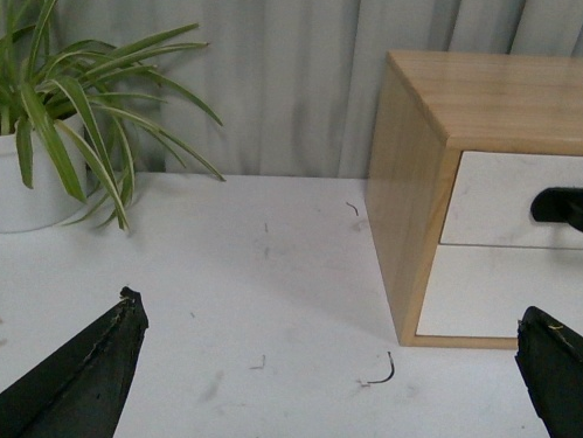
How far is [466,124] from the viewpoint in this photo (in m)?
0.34

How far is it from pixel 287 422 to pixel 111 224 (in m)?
0.35

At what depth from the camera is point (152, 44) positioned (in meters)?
0.57

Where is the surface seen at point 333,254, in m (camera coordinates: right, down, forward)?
(0.049, 0.041, 0.548)

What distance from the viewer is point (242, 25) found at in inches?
22.21

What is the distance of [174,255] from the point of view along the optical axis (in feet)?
1.75

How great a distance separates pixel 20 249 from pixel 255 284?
0.28m

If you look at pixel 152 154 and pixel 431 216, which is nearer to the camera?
pixel 431 216

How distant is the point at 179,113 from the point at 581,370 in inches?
24.04

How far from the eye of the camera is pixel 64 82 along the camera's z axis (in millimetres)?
459

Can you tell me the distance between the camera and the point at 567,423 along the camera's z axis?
8.7 cm

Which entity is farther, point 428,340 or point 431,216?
point 428,340

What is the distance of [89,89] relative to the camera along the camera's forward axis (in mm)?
563

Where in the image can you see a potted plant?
(14, 139)

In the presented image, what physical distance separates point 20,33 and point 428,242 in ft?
1.69

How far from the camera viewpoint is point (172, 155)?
683 millimetres

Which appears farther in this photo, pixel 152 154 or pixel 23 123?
pixel 152 154

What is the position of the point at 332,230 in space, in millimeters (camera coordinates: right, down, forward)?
(51, 14, 588)
